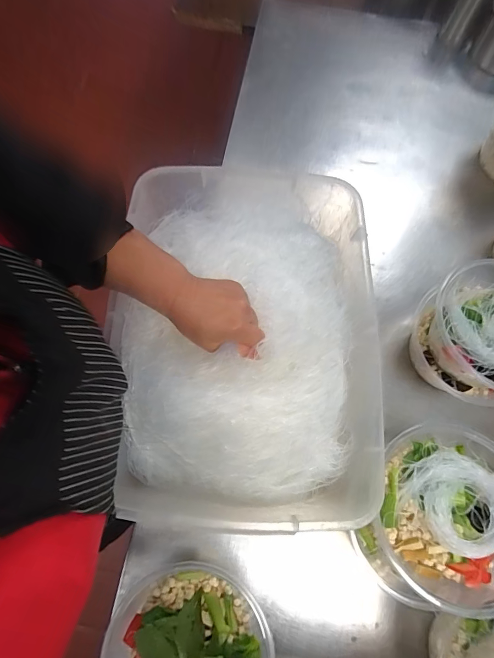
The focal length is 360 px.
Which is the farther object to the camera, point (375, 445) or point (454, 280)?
point (454, 280)

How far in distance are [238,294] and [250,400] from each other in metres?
0.110

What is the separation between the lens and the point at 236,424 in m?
0.363

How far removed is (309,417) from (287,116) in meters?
0.546

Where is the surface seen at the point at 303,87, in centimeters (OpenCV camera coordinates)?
(10.3, -44.3, 68.0)

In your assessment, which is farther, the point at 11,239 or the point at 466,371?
the point at 466,371

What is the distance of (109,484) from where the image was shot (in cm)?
28.0

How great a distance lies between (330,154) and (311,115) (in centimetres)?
8.5

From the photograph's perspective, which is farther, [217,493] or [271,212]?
[271,212]

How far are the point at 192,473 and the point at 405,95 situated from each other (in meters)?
0.757

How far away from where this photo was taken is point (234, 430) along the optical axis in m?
0.363

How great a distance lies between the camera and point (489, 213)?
0.626m

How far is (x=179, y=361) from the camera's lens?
0.378 meters

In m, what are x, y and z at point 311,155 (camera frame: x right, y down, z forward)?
(0.111, -0.299, 0.638)

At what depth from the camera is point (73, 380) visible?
0.245 meters

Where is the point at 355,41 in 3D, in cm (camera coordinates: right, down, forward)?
(21.1, -56.3, 73.2)

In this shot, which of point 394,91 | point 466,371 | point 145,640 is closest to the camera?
point 145,640

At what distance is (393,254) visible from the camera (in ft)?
1.933

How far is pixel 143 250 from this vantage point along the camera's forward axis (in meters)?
0.343

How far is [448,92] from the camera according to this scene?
709 mm

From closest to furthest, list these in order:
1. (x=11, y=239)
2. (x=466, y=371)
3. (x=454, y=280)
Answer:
(x=11, y=239), (x=466, y=371), (x=454, y=280)

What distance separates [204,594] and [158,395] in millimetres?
229

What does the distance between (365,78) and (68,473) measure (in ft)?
2.650
